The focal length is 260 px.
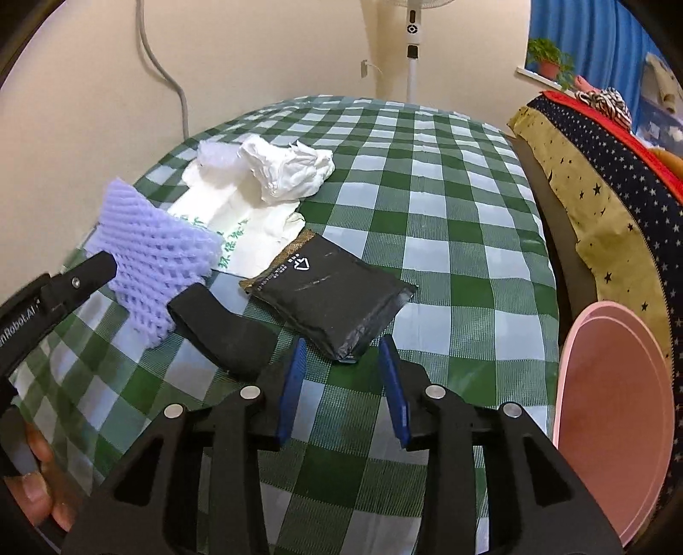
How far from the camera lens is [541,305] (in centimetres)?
13.3

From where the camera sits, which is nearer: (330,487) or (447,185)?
(330,487)

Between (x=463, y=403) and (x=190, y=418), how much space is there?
3.40 inches

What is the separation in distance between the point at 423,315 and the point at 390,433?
6.7cm

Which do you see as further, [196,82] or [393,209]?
[196,82]

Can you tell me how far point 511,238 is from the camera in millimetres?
173

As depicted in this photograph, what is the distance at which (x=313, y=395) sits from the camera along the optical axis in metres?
0.119

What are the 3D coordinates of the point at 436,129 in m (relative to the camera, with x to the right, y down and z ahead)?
(0.142, -0.226, 0.327)

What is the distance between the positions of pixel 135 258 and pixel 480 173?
1.074 ft

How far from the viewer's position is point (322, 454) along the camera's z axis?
100mm

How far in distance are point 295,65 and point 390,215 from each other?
0.591m

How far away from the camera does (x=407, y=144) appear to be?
0.283 meters

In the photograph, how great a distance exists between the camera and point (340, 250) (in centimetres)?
17.1

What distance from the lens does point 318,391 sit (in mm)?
120

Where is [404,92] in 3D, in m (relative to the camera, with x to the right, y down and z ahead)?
(0.345, -1.026, 1.133)

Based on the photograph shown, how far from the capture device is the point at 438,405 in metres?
0.069

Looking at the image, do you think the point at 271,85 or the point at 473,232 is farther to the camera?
the point at 271,85
